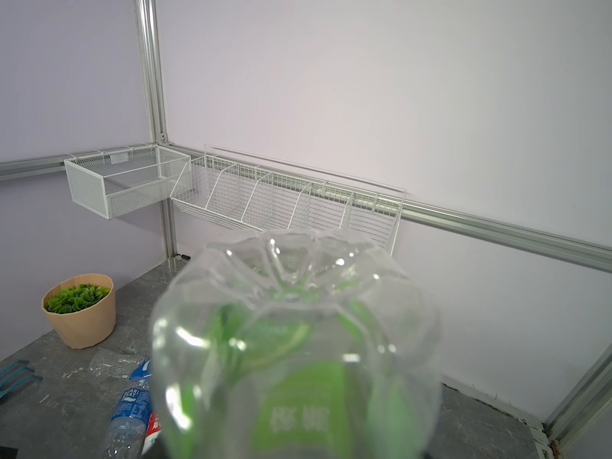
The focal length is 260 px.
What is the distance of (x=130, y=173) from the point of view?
0.70 meters

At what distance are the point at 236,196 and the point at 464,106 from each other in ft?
1.94

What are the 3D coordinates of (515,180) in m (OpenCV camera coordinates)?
(0.391, -0.087, 0.516)

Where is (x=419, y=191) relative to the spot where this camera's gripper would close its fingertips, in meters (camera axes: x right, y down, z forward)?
(0.253, -0.127, 0.487)

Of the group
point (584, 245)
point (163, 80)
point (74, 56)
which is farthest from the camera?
point (163, 80)

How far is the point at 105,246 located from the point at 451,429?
0.99 metres

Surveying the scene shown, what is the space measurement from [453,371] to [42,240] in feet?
3.56

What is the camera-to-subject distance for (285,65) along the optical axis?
58.9 cm

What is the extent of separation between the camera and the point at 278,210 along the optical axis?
29.00 inches

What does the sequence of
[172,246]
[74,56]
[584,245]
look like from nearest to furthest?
[584,245], [74,56], [172,246]

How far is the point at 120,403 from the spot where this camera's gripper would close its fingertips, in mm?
566

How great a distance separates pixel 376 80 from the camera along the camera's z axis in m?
0.54

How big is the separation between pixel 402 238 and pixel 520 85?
337 mm

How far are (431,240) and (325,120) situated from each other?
357 millimetres

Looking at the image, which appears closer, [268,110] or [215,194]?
[268,110]

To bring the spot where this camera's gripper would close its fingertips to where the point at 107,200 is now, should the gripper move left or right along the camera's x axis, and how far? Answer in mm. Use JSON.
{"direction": "left", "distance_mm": 445}

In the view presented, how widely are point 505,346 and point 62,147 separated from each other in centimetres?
114.1

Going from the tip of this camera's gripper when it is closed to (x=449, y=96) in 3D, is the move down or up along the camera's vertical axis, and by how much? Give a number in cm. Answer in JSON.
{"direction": "up", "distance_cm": 28.4}

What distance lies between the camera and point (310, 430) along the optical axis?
62 millimetres

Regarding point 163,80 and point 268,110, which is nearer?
point 268,110

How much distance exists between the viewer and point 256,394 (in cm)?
7.6

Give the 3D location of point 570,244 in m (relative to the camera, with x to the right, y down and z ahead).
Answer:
(0.469, 0.025, 0.500)

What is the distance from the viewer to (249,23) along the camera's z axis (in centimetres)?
58.5

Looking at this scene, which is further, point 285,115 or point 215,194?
point 215,194

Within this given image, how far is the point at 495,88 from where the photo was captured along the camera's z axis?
1.570 feet

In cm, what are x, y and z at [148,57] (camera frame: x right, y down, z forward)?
(-44.9, -45.7, 68.2)

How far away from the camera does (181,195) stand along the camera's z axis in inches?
31.52
